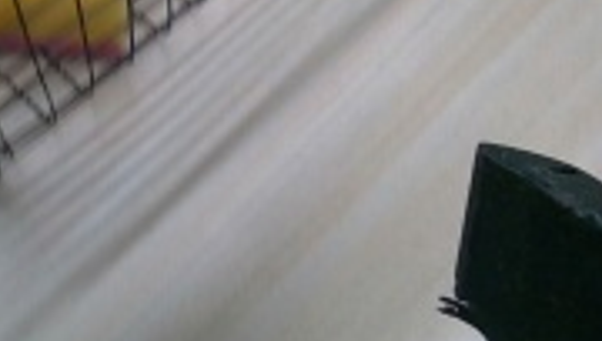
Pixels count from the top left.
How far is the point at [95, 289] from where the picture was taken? roughly 16.5 centimetres
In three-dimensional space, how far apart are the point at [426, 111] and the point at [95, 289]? roughly 9.4 centimetres
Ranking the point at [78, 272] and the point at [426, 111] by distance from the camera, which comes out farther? the point at [426, 111]
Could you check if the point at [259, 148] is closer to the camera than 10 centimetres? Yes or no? no
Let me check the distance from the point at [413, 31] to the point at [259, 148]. roughly 5.4 centimetres
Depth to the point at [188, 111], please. roughly 18.5 centimetres
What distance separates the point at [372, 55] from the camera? roughly 19.9 centimetres
